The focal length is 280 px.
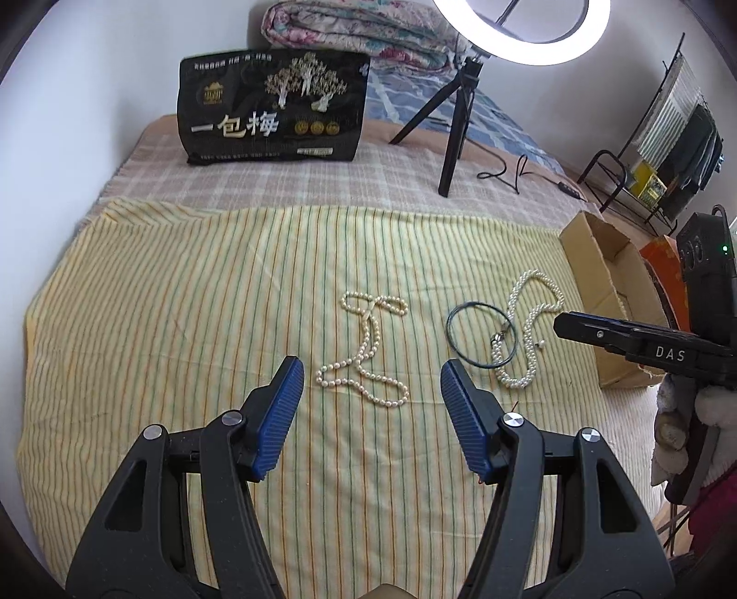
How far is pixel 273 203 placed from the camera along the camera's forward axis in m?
0.280

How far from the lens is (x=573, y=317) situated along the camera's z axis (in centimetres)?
16.3

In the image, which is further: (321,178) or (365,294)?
(321,178)

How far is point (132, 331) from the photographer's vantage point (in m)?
0.168

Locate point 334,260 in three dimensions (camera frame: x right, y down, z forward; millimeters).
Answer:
(-32, -27, 253)

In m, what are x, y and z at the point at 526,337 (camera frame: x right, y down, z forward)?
(0.156, 0.047, 0.250)

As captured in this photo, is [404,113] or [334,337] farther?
[404,113]

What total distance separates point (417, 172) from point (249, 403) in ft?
1.247

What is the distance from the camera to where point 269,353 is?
0.636 ft

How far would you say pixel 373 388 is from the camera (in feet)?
0.653

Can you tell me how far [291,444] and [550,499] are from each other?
23.2 centimetres

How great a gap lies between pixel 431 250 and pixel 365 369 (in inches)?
5.72

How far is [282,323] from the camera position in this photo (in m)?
0.209

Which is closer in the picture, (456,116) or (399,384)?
(399,384)

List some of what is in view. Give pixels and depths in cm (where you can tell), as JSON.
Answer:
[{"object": "clothes rack", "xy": [663, 152]}, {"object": "ring-light tripod", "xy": [455, 124]}, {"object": "black snack bag", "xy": [272, 110], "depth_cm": 27.7}, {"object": "thin pearl necklace", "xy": [368, 349]}, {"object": "yellow striped cloth", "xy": [184, 300], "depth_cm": 19.6}]

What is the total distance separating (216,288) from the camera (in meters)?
0.210

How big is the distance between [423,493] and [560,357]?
20.0 cm

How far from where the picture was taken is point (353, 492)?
154mm
